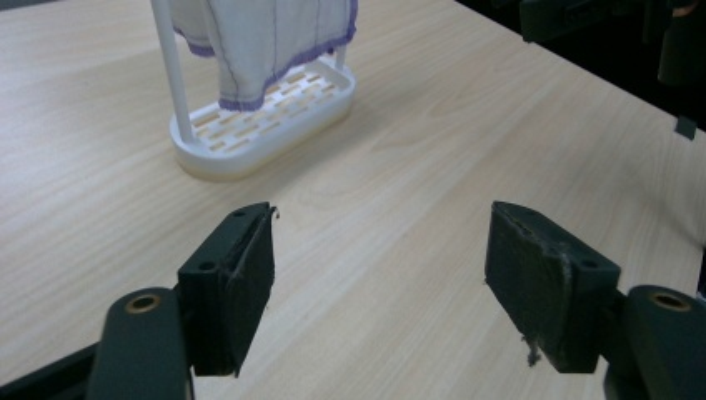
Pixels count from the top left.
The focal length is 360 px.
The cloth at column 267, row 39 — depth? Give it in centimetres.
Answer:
19.8 centimetres.
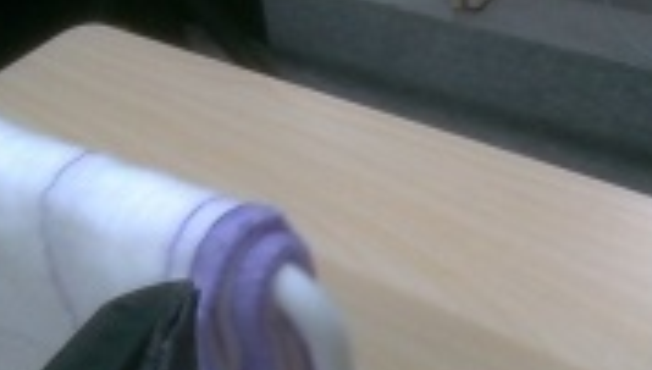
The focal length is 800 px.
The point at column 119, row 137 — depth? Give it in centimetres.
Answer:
52.2 centimetres.
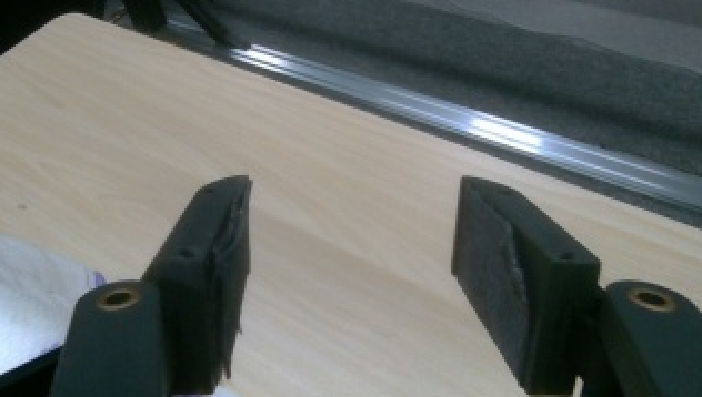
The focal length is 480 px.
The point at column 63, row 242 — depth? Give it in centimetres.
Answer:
33.2 centimetres.
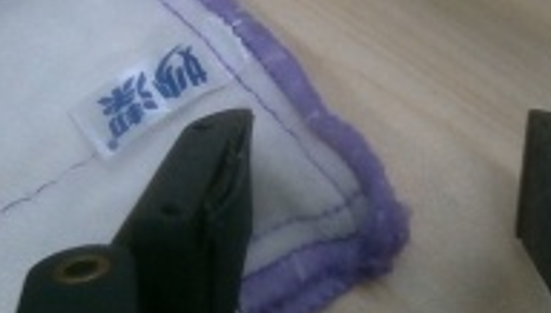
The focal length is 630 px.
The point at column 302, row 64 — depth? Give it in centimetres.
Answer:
12.8 centimetres.
